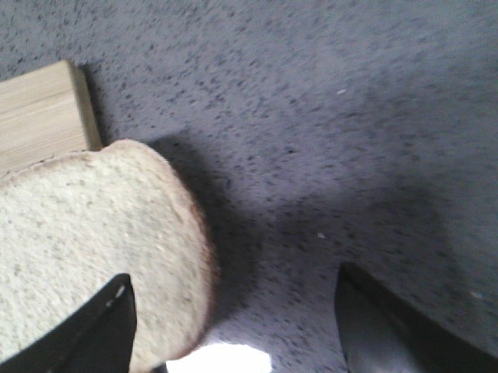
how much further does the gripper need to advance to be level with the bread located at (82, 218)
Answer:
Estimated 6.7 cm.
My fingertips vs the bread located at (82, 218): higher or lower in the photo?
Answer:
In the photo, the fingertips appear lower than the bread located at (82, 218).
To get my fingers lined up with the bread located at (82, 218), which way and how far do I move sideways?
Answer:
Something like 7.0 cm to the left.
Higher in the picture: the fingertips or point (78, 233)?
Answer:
Point (78, 233) is higher in the picture.
